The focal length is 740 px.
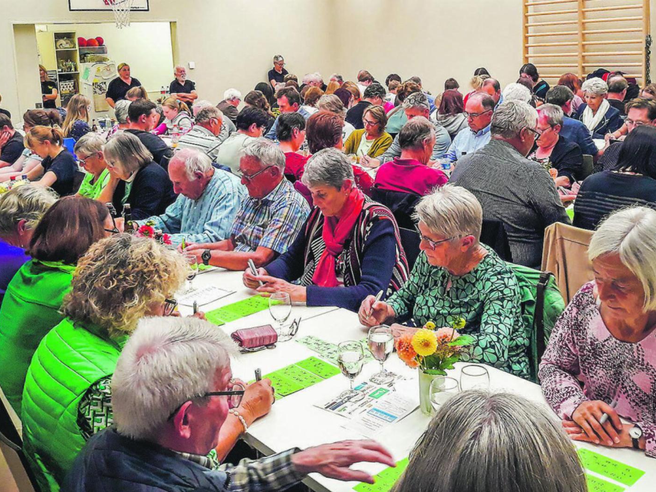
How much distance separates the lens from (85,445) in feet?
5.90

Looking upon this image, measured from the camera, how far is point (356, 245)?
3456 millimetres

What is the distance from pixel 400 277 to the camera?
3.42 meters

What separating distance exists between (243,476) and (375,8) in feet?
48.9

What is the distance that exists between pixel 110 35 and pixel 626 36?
968 centimetres

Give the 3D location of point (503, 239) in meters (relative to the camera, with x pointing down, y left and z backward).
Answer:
(-0.03, -0.87, -3.64)

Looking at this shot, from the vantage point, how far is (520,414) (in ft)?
3.52

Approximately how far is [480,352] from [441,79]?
41.7 ft

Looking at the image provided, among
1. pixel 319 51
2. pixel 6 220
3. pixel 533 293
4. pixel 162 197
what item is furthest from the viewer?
pixel 319 51

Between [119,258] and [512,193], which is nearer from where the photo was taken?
[119,258]

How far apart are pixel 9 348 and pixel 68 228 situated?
0.46m

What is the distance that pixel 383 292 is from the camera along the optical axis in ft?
10.8

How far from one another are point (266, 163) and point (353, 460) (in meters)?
2.46

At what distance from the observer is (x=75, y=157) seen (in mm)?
7505

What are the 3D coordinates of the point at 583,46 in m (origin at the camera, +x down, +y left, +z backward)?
(-3.27, -4.19, -12.08)

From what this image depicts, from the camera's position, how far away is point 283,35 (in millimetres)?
15788

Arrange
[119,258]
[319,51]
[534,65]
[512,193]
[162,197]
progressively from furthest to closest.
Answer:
[319,51], [534,65], [162,197], [512,193], [119,258]

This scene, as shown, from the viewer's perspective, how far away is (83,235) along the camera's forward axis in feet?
8.72

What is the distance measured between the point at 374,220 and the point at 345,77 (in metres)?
13.8

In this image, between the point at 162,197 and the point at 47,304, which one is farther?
the point at 162,197

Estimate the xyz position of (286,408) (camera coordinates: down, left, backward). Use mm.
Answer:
(502, 127, -2280)

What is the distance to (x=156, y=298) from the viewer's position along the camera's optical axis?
2224mm

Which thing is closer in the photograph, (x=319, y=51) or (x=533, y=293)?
(x=533, y=293)
